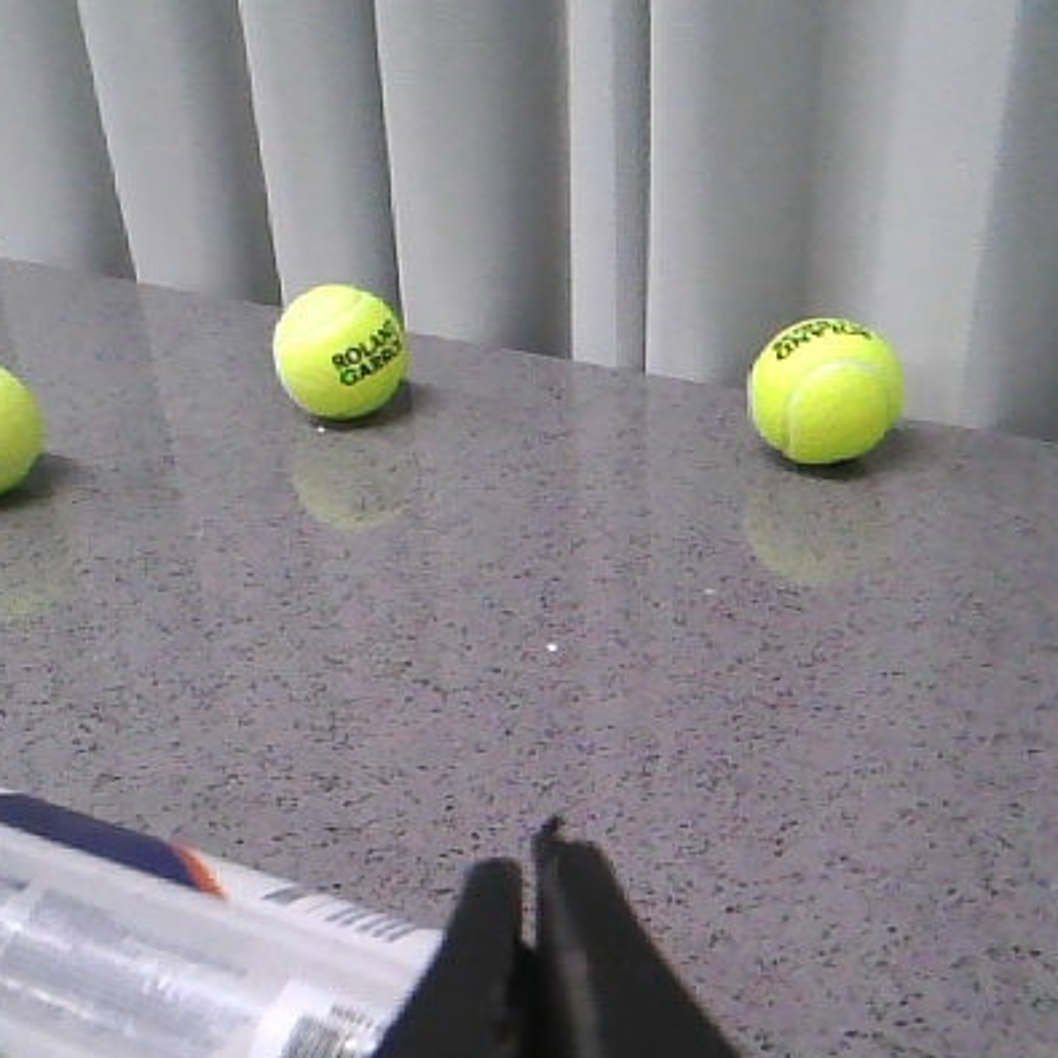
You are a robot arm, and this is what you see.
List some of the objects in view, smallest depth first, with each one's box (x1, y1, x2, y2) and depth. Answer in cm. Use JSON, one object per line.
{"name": "yellow tennis ball", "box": [747, 319, 903, 463], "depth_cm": 58.2}
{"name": "yellow tennis ball", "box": [273, 284, 410, 421], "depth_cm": 66.0}

